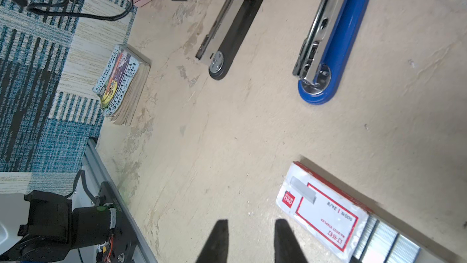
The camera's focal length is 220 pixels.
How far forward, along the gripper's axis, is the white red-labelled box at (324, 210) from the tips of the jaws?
0.059 meters
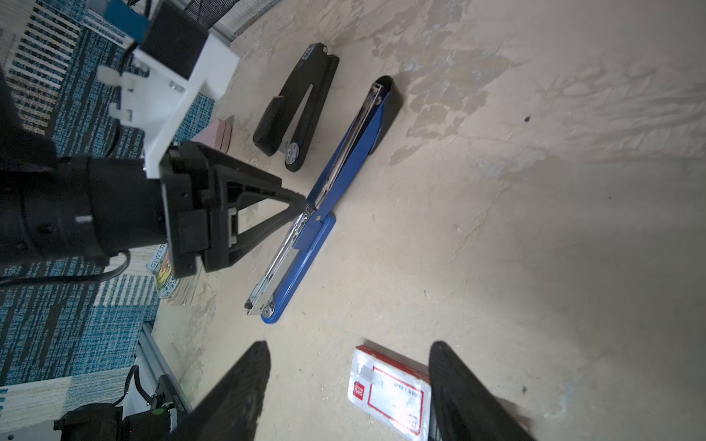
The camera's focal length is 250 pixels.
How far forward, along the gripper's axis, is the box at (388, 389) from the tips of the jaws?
0.050 meters
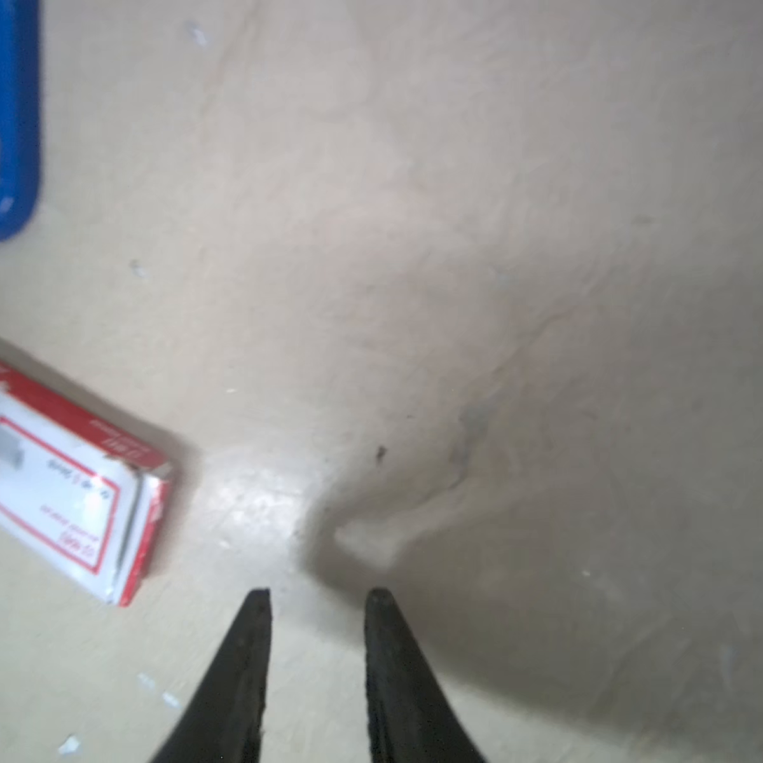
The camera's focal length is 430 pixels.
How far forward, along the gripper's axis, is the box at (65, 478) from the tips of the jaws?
0.030 meters
